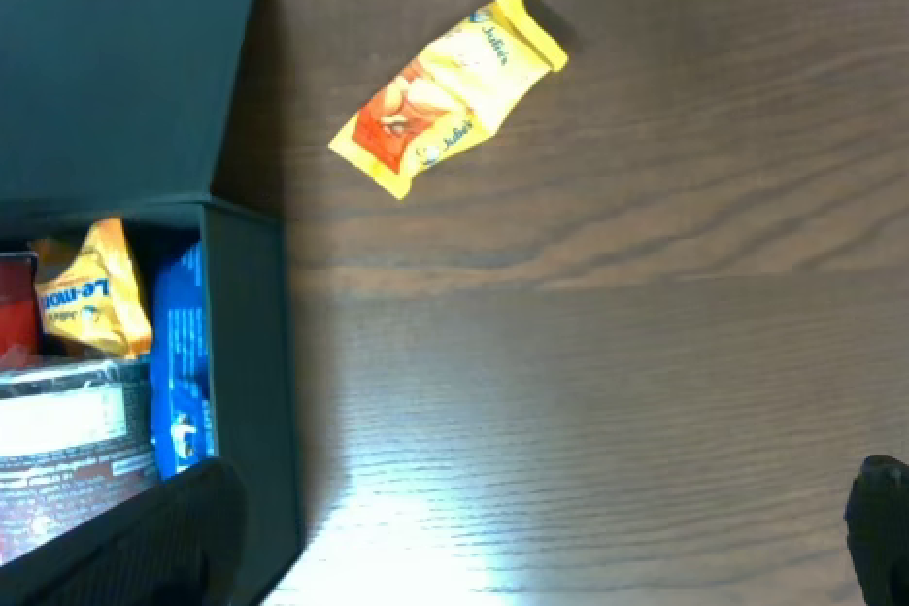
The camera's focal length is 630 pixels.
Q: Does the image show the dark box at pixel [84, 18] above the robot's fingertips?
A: Yes
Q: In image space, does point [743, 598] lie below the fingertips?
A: Yes
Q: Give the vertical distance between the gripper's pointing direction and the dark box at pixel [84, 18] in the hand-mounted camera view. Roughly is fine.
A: Up: 2 inches
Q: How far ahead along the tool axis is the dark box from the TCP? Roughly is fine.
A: ~10 inches
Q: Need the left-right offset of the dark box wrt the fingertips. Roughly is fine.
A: Left: 9 inches
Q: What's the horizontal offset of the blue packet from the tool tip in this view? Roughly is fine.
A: Left: 7 inches
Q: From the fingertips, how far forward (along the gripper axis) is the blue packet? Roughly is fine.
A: ~6 inches
